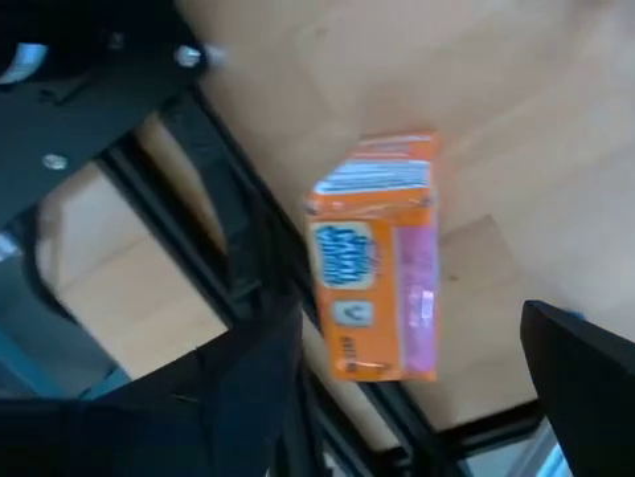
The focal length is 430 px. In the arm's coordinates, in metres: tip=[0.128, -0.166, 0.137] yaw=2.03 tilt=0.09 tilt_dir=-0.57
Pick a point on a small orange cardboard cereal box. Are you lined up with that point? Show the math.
Small orange cardboard cereal box: pixel (373, 199)
Going straight down, the gripper lands at: (409, 274)
Gap right in the picture ≈ -0.012 m
Gap up in the picture ≈ 0.023 m
Picture right, in the arm's axes = (cos(yaw), sin(yaw)) = (cos(2.03), sin(2.03)) = (-0.443, 0.896)
Picture up, in the arm's axes = (-sin(yaw), cos(yaw)) = (-0.896, -0.443)
Move = gap right · picture right + gap up · picture up = -0.012 · (-0.443, 0.896) + 0.023 · (-0.896, -0.443) = (-0.015, -0.021) m
Goal = tip + move = (0.128, -0.166) + (-0.015, -0.021) = (0.113, -0.187) m
Distance to move = √((-0.015)² + (-0.021)²) = 0.026 m
Lined up (within 0.02 m)? 0.026 ≥ 0.02, so no
